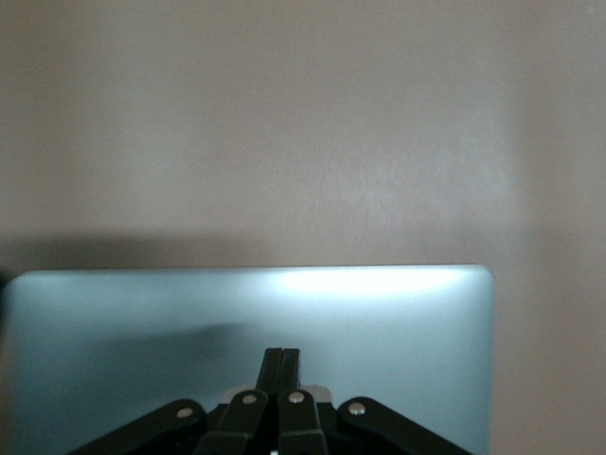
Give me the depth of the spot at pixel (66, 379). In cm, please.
~21 centimeters.

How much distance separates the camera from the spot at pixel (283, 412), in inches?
~4 inches.

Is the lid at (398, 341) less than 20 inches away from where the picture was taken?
Yes.

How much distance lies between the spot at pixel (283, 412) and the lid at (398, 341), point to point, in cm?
~16 centimeters.

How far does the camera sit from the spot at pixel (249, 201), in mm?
~233 millimeters.

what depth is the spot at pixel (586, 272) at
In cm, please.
~28 centimeters.

